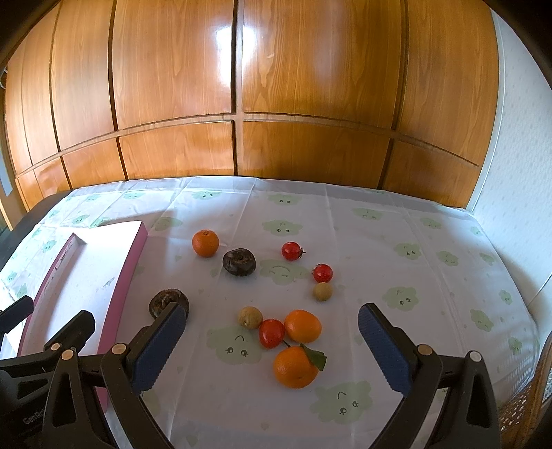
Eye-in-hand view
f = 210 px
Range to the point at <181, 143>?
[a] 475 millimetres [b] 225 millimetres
a
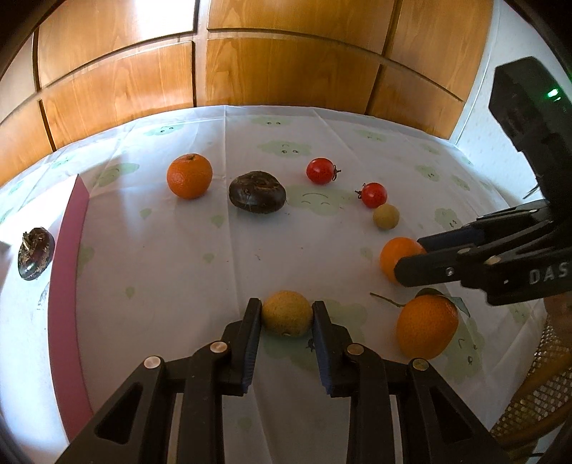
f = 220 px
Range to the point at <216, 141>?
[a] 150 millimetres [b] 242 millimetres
b
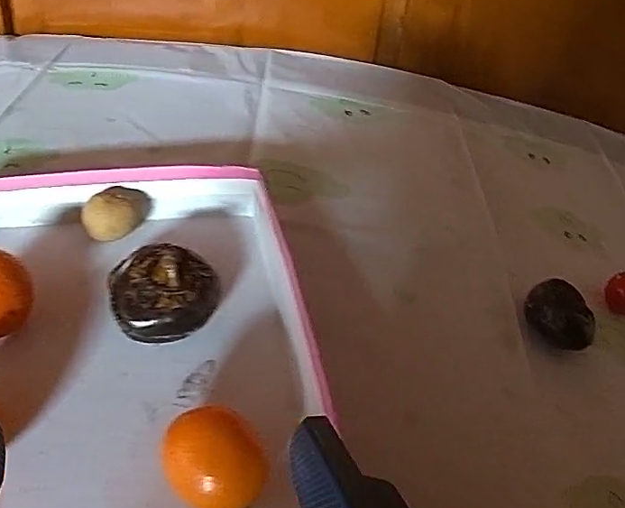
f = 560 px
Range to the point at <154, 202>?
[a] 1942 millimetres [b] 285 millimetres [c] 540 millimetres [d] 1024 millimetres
b
